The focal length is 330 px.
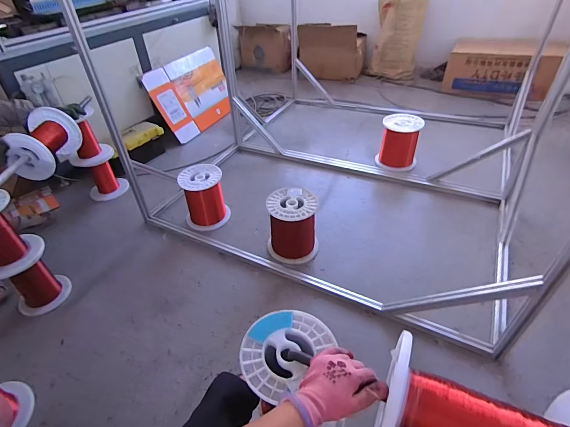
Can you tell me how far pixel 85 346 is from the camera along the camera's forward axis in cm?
103.8

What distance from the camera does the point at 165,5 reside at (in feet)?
6.672

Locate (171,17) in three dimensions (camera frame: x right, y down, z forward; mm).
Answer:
(-715, -1233, 1993)

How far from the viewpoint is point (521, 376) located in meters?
0.967

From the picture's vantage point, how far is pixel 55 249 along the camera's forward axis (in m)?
1.332

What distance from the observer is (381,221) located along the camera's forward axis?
1.559 meters

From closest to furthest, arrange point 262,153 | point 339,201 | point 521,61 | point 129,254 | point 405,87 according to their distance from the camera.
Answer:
1. point 129,254
2. point 339,201
3. point 262,153
4. point 521,61
5. point 405,87

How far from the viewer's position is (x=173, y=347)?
1038 mm

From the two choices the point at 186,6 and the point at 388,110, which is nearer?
the point at 186,6

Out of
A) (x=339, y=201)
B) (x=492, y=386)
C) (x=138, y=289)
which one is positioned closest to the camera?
(x=492, y=386)

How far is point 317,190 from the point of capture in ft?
5.531

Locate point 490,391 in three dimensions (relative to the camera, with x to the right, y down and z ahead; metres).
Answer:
(0.547, 0.480, 0.941)

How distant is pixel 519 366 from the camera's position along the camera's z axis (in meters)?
0.980

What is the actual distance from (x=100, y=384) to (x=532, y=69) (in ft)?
7.779

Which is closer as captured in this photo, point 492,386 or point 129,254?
point 492,386

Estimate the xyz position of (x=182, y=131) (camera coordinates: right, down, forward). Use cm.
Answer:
(-68.6, -55.0, 212.1)

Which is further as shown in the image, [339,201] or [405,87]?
[405,87]

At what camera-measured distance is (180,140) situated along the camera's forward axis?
208.4cm

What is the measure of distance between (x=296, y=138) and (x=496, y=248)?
1202 millimetres

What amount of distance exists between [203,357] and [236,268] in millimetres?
366

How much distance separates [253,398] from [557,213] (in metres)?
1.503

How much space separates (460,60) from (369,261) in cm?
185.4

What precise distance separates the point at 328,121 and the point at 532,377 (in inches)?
67.54
